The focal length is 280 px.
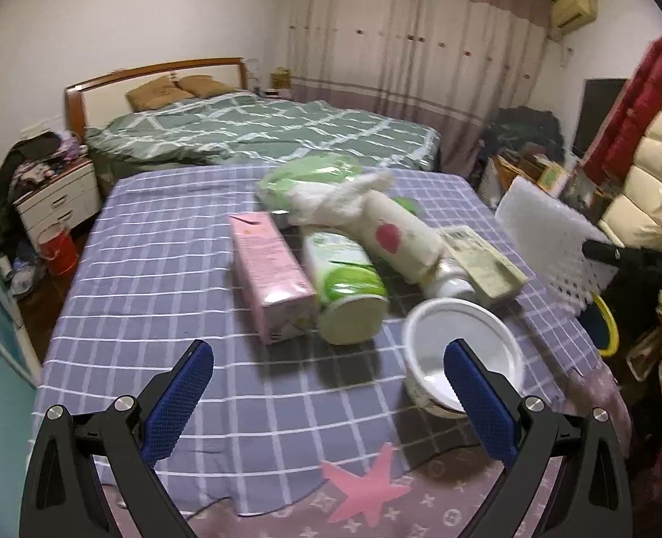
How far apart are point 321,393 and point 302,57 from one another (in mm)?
3543

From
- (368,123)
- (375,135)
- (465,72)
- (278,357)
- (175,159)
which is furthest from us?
(465,72)

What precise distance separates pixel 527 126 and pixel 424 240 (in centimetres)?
232.0

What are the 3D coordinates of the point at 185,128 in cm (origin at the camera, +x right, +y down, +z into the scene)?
(-85.6, -83.3, 135.9)

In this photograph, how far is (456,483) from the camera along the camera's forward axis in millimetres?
138

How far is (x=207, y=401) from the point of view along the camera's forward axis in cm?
16.9

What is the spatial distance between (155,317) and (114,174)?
5.050ft

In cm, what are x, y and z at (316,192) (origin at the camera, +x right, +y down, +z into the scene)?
(-1.3, -7.4, 26.7)

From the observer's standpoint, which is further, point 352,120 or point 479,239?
point 352,120

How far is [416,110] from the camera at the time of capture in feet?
8.312

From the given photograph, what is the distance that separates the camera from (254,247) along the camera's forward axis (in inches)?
8.93

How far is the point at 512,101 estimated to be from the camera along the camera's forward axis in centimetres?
208.3

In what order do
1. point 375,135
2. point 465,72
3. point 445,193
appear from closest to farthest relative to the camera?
point 445,193 → point 375,135 → point 465,72

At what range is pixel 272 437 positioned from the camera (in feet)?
0.518

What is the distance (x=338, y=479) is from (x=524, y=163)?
6.916 feet

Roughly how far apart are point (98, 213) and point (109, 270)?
1777 millimetres

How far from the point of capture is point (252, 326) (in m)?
0.224

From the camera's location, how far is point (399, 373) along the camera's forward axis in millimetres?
208

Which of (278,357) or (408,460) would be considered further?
(278,357)

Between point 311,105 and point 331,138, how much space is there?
98.3cm

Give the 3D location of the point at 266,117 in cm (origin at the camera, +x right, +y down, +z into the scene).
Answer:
(-40.6, -97.0, 159.3)

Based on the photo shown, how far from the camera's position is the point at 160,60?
5.054 feet

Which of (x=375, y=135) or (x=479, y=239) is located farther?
(x=375, y=135)
